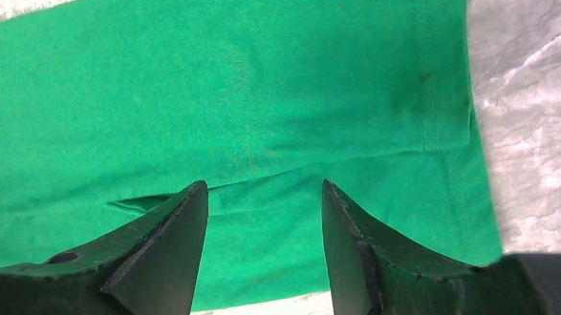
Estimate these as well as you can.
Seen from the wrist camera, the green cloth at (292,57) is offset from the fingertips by 0.013 m to the right.
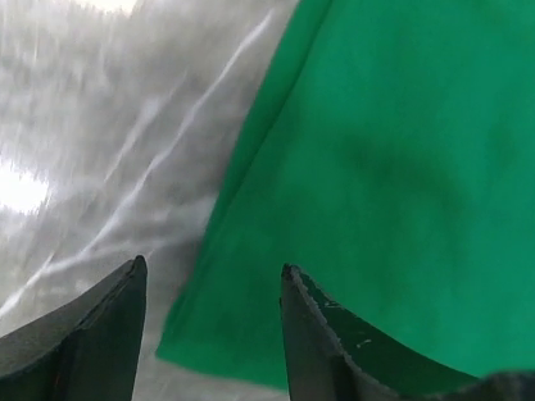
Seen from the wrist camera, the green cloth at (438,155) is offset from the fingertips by 0.088 m to the right.
